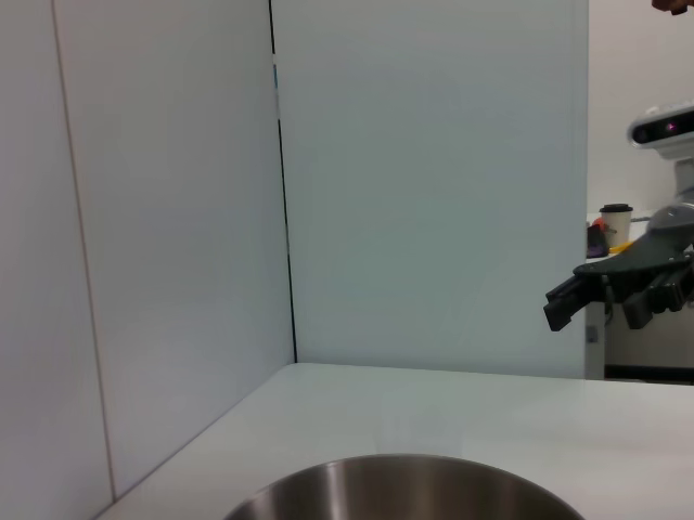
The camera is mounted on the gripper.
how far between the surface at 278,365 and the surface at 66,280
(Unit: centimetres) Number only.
42.8

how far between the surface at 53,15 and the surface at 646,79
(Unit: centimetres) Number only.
208.7

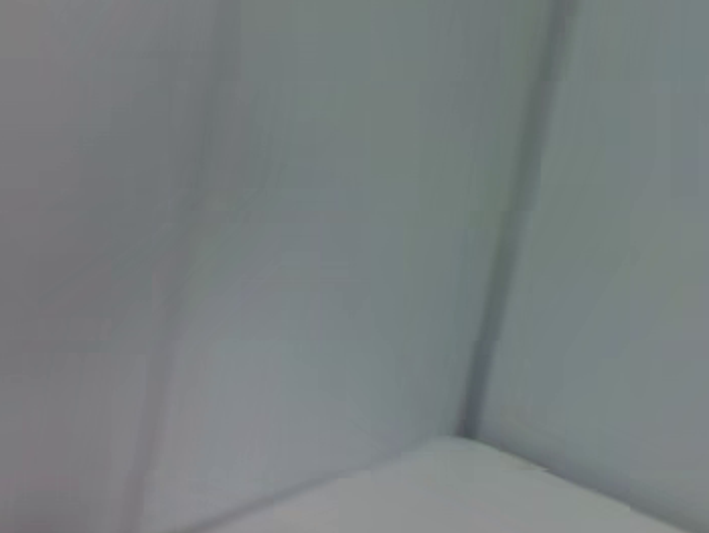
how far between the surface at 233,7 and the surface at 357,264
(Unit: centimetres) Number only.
22.3

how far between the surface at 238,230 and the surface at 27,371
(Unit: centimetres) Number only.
14.2

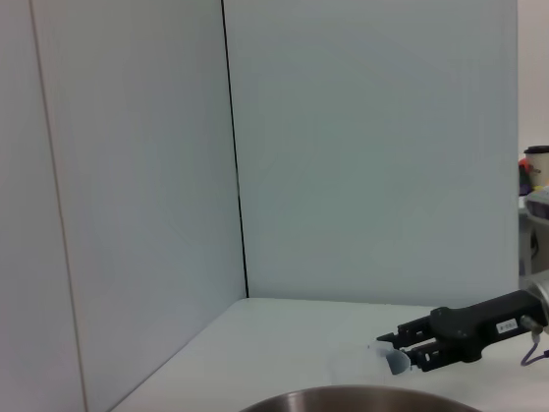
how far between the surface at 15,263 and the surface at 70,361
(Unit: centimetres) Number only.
12.3

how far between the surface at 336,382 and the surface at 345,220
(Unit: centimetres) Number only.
28.5

